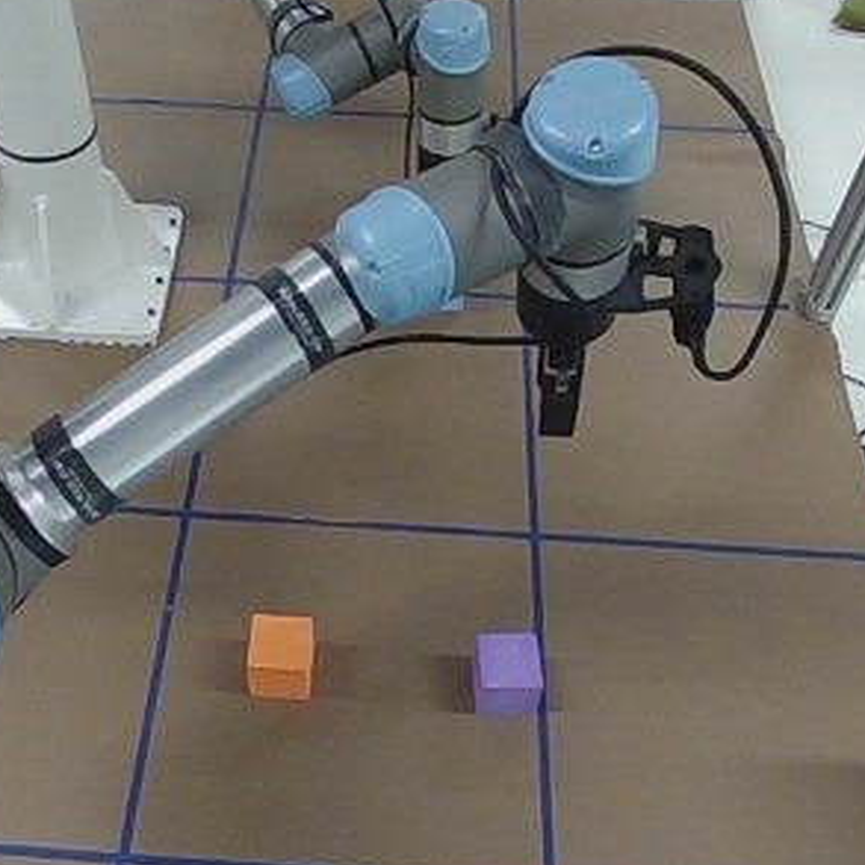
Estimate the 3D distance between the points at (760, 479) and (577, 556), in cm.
25.2
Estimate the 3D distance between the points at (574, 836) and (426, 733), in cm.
17.1
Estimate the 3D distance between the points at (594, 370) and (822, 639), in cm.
43.6
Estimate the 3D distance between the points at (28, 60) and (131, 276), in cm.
32.8
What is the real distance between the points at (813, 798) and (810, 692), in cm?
11.7
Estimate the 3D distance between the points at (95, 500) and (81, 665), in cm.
42.7
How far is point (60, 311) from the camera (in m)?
1.402
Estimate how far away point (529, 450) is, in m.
1.306
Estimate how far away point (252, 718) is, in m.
1.098
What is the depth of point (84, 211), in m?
1.351
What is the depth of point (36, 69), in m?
1.183
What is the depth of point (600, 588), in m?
1.193
